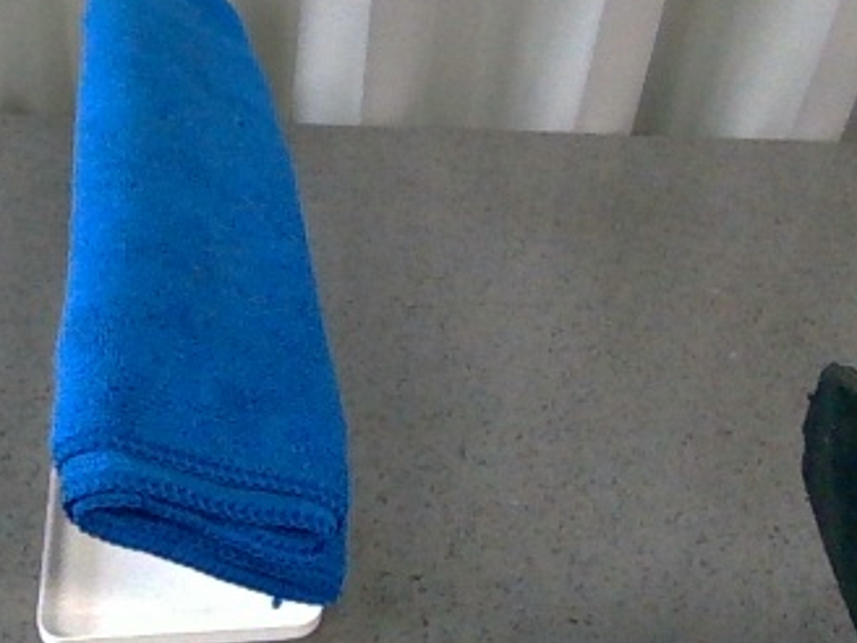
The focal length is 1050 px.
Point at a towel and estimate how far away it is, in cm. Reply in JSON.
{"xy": [199, 301], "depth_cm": 33.8}
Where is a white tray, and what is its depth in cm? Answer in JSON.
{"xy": [147, 602], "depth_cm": 39.2}
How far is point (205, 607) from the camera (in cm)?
39.0
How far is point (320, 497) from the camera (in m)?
0.299
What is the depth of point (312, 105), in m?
0.752
